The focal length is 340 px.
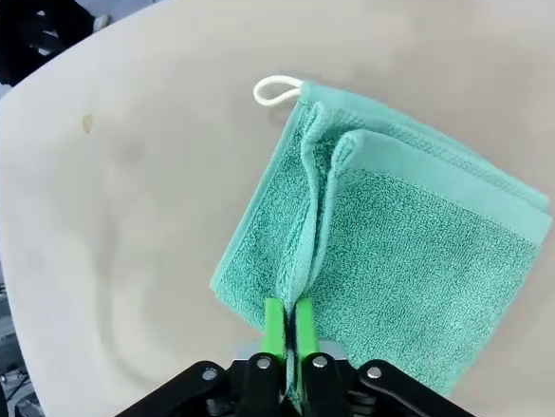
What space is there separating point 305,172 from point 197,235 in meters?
0.113

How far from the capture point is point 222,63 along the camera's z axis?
248mm

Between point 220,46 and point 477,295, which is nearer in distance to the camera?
point 477,295

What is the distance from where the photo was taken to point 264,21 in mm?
233

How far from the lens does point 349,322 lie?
0.656ft

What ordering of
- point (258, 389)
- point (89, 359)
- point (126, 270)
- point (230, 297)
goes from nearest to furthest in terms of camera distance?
point (258, 389) < point (230, 297) < point (126, 270) < point (89, 359)

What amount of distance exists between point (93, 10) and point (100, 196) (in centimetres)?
180.6

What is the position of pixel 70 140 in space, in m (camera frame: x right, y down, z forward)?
(-0.223, -0.076, 0.322)

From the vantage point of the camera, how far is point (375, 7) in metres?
0.203

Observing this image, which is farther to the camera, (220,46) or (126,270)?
(126,270)

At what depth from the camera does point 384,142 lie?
0.619ft

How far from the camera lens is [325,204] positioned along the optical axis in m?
0.191

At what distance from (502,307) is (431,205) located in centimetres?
8.3

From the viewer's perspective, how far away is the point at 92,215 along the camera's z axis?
31.7cm

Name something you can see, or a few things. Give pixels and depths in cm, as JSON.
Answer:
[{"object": "mint green towel", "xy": [404, 224], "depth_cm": 18.8}]

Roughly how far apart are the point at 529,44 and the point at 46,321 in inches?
23.56

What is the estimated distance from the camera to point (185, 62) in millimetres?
260

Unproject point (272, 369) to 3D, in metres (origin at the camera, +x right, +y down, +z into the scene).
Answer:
(-0.002, 0.047, 0.094)
